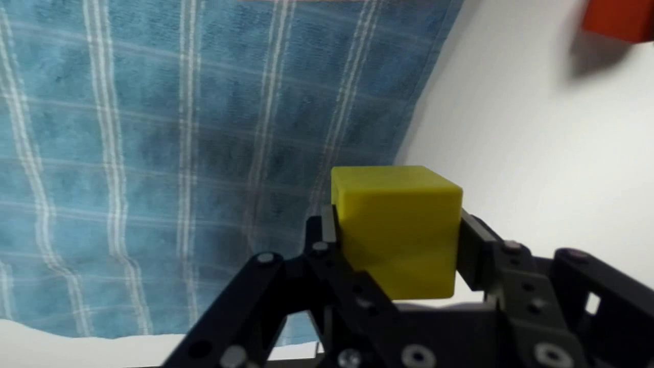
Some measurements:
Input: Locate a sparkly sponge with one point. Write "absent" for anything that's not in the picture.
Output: absent
